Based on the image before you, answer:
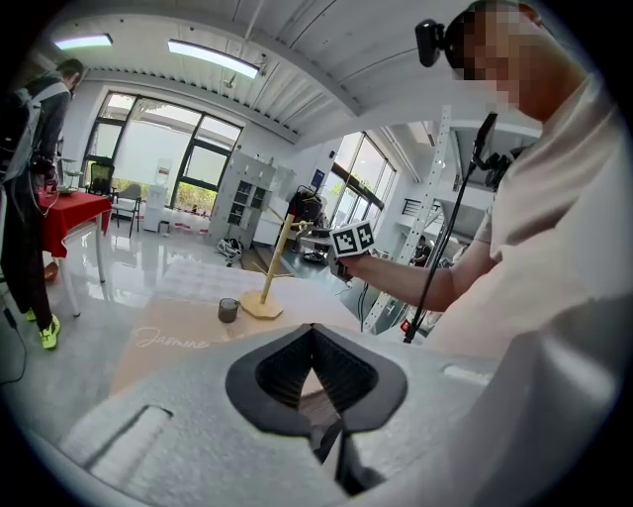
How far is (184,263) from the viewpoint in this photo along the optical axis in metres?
0.53

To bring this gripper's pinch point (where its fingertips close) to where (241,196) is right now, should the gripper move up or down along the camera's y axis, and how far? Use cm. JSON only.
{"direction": "up", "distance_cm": 111.7}

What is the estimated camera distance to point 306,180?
3494mm

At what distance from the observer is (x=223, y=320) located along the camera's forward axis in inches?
14.51

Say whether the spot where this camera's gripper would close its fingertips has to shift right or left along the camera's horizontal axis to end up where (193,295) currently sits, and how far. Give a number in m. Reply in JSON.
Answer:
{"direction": "left", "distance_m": 0.404}

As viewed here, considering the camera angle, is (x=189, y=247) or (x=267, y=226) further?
(x=267, y=226)

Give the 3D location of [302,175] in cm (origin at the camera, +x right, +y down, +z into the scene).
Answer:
(-30.4, -185.6, 339.5)

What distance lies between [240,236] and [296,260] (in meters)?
1.25

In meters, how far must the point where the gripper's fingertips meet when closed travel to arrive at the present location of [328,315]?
0.56

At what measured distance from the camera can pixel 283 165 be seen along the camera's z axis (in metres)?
3.07

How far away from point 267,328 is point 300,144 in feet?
12.06

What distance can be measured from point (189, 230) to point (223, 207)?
2.871 ft

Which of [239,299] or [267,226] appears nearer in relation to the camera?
[239,299]

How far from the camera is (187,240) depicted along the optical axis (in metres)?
2.33

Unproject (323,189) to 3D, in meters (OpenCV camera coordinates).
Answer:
(0.262, -1.778, 4.061)

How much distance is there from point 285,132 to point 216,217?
2345 millimetres

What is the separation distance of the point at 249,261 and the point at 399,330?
2.36 meters

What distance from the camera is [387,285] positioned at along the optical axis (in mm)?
338

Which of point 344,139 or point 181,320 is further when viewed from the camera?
point 344,139

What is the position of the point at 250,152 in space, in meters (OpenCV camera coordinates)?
(-1.312, -2.058, 2.603)

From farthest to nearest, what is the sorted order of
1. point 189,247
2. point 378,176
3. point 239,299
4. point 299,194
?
point 378,176 > point 299,194 > point 189,247 > point 239,299

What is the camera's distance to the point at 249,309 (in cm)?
45.4

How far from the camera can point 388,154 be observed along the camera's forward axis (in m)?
4.57

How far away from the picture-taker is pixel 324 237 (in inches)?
16.75

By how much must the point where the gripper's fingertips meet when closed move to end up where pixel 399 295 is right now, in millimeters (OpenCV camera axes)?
(199, 53, 222)

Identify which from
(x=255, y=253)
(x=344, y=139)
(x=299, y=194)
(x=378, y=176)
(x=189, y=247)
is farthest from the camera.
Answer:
(x=378, y=176)

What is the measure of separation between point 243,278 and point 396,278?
607 millimetres
